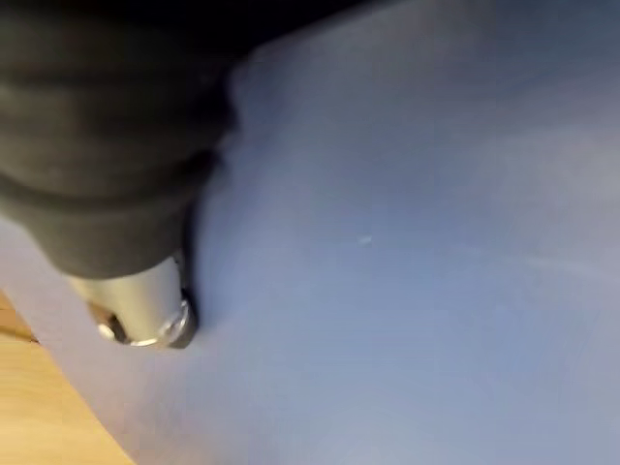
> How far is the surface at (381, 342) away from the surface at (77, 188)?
2.9 in
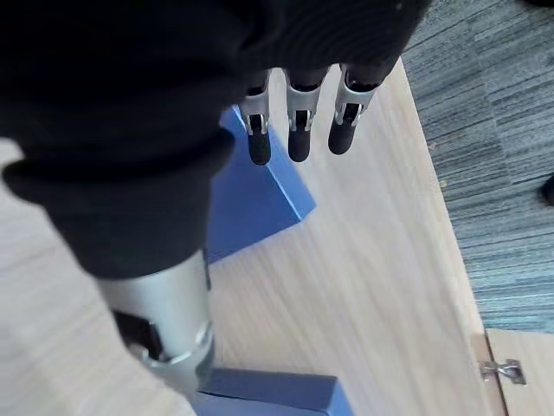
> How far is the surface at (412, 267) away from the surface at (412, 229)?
1.2 in
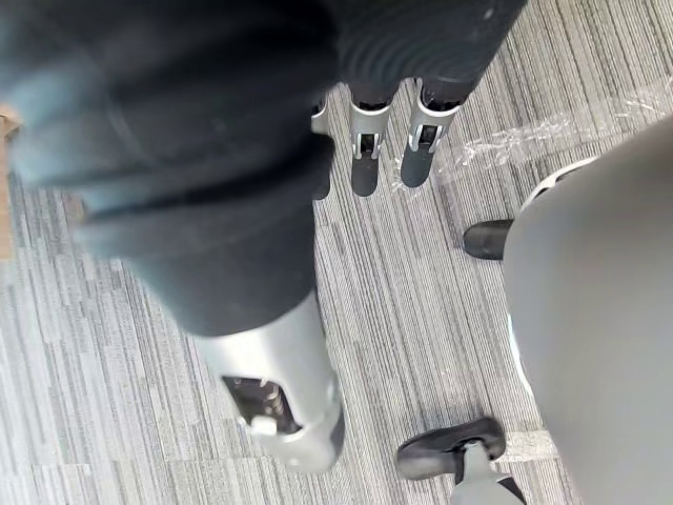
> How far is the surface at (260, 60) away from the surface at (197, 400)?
33.9 in
